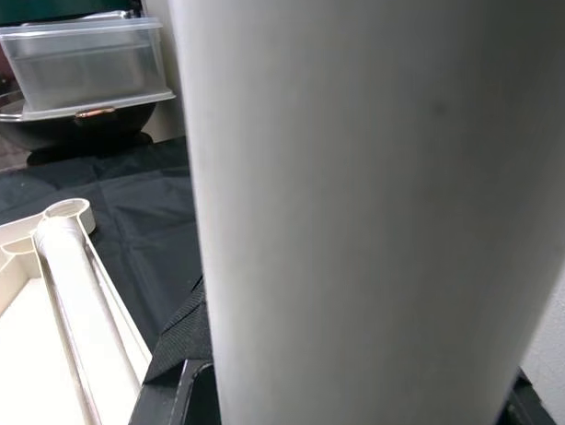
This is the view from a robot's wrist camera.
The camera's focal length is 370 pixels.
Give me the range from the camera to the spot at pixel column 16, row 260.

It's 15.6 in away.

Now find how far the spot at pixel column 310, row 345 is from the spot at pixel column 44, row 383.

Close to 12.6 in.

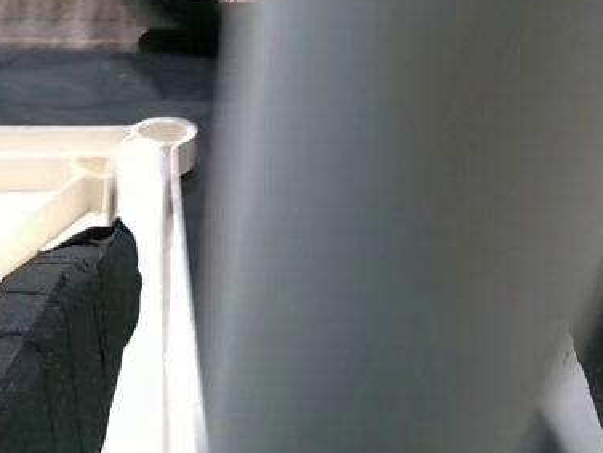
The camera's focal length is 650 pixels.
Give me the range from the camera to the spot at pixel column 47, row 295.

It's 3.1 in away.

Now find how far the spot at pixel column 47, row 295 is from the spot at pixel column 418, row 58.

Close to 2.0 in.

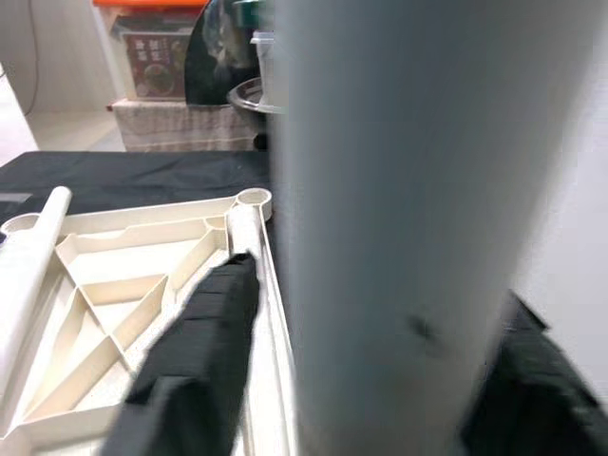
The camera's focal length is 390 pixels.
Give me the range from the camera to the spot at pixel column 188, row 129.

It's 42.0 in away.

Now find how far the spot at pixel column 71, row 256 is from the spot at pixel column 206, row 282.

Close to 19.1 in.

